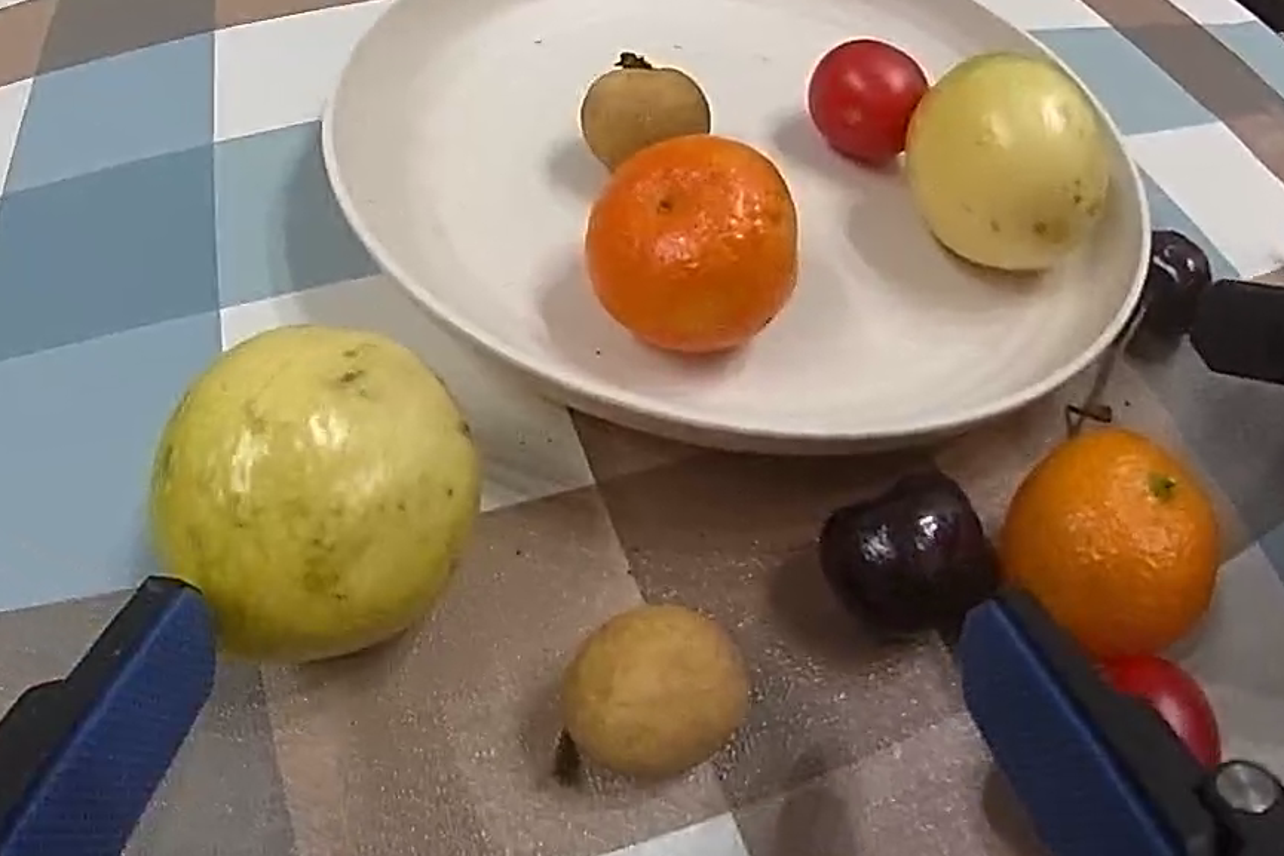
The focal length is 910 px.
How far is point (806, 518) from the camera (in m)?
0.163
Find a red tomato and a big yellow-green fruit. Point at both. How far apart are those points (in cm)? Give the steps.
Red tomato: at (863, 91), depth ≈ 21.0 cm
Big yellow-green fruit: at (318, 465), depth ≈ 11.4 cm
Gap across the image ≈ 12.7 cm
Depth gap = 21.0 − 11.4 = 9.6 cm
Distance = √(gap across the image² + depth gap²) = √(12.7² + 9.6²) = 15.9 cm
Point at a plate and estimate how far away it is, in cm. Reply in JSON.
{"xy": [466, 177], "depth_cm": 21.7}
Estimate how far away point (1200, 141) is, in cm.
25.9
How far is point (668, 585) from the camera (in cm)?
15.4
